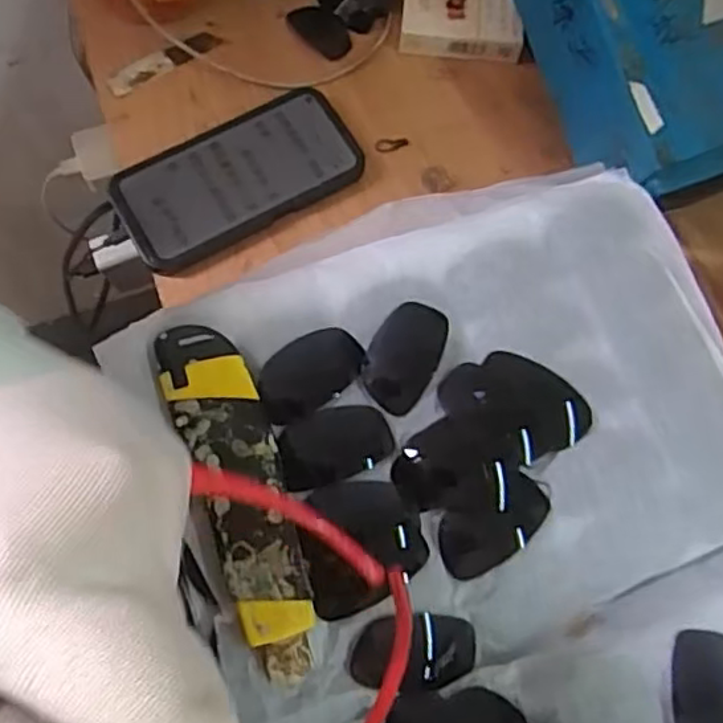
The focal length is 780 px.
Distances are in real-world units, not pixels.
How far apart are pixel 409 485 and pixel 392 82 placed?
33.2 cm

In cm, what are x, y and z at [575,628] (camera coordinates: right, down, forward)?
(9.7, 12.1, 35.7)

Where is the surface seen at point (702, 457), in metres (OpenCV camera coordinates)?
(0.157, 0.044, 0.363)

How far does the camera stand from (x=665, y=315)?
386mm

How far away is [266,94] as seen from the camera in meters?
0.572

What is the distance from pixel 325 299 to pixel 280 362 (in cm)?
3.7

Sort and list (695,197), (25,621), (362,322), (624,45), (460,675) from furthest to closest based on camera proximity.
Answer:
(695,197) > (624,45) > (362,322) > (460,675) > (25,621)

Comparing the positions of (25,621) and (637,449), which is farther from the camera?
(637,449)

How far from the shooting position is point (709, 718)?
1.155ft

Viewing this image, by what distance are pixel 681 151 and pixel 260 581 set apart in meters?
0.341

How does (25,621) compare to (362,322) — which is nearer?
(25,621)

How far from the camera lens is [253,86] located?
571mm

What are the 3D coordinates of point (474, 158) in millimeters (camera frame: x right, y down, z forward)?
(80, -144, 552)

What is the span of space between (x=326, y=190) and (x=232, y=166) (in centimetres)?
6.7

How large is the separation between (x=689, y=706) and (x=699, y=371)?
0.496ft

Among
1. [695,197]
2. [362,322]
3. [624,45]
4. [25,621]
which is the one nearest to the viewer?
[25,621]

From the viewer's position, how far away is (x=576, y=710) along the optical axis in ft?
1.070

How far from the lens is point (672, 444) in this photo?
14.39 inches

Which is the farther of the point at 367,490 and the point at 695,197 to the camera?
the point at 695,197

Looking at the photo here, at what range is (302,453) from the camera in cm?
37.0

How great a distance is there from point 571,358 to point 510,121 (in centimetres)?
24.2

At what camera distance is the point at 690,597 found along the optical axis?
1.140ft

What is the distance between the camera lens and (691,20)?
466 millimetres
